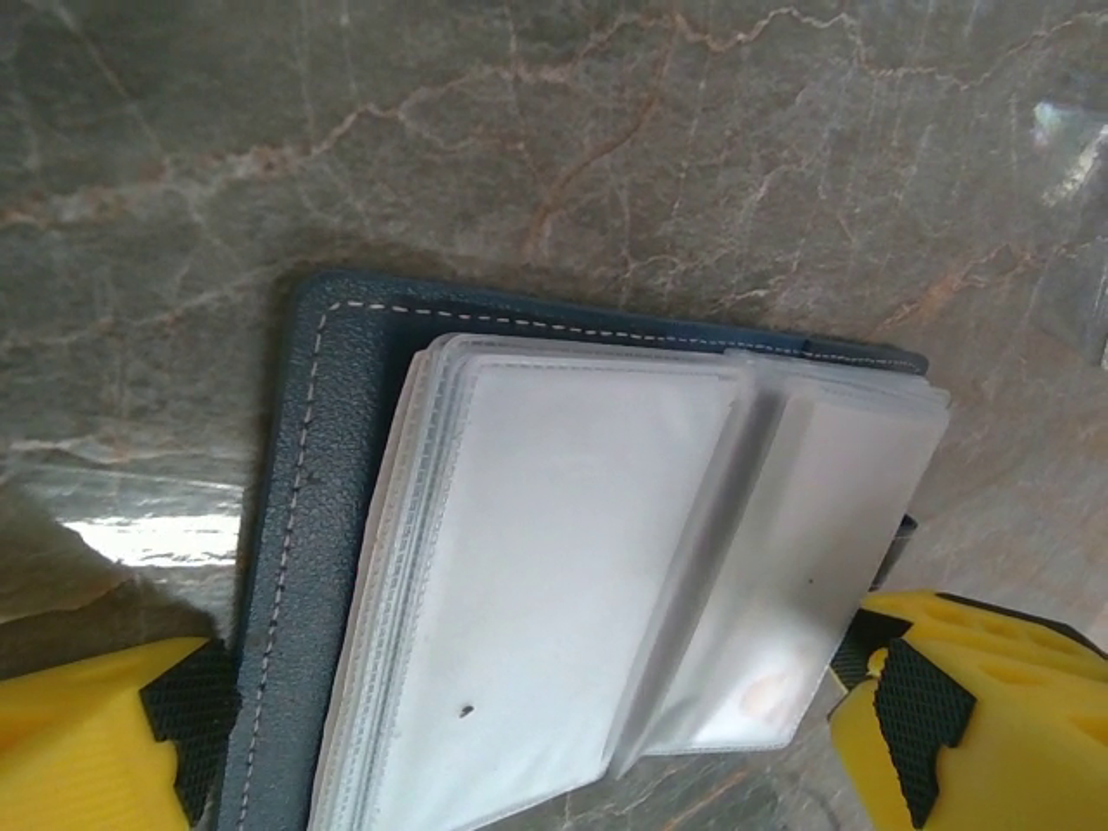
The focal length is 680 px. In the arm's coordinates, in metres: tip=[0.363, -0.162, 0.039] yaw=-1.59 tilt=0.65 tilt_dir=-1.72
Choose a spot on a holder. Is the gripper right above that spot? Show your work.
Holder: at (321, 521)
Going straight down, the gripper lands at: (494, 604)
Offset right in the picture ≈ -0.020 m
Offset up in the picture ≈ 0.020 m
Picture right, in the arm's axes = (cos(yaw), sin(yaw)) = (cos(-1.59), sin(-1.59)) = (-0.019, -1.000)
Picture up, in the arm's axes = (-sin(yaw), cos(yaw)) = (1.000, -0.019)
Move = offset right · picture right + offset up · picture up = -0.020 · (-0.019, -1.000) + 0.020 · (1.000, -0.019) = (0.020, 0.020) m
Target = tip + move = (0.363, -0.162) + (0.020, 0.020) = (0.383, -0.142) m
Length of the move = √(0.020² + 0.020²) = 0.028 m
Lined up (within 0.02 m)? 0.028 ≥ 0.02, so no
